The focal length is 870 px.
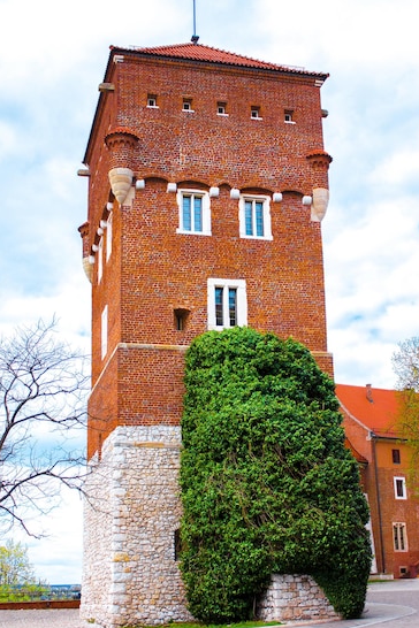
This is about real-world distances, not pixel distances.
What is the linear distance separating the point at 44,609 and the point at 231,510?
14372mm

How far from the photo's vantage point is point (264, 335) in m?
24.2

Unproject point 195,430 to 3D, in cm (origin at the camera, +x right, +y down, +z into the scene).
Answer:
(-39, 317, 2376)

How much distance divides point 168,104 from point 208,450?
11544 mm

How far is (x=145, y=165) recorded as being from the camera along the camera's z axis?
26896 millimetres

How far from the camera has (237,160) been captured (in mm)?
27828

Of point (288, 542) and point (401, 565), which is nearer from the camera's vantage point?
point (288, 542)

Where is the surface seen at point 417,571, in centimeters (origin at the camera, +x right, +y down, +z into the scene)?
(1112, 1377, 4693)

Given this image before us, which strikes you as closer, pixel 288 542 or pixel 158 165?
pixel 288 542

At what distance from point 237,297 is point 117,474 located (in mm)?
6590

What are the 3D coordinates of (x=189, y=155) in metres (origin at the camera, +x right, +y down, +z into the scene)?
(-0.63, -4.98, 27.41)

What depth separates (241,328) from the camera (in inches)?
962

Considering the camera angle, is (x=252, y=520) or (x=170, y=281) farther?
(x=170, y=281)

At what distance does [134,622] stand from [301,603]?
4521mm

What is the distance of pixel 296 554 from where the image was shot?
67.2 ft

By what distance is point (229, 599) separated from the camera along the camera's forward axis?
21.2 metres

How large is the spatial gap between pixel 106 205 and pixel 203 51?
6732 mm

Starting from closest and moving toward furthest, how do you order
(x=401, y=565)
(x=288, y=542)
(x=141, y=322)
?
(x=288, y=542) → (x=141, y=322) → (x=401, y=565)

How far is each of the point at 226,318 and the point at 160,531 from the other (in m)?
6.65

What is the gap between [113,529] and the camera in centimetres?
2317

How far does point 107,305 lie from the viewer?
1105 inches

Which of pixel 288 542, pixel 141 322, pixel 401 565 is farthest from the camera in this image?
pixel 401 565

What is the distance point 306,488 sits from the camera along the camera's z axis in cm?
2095
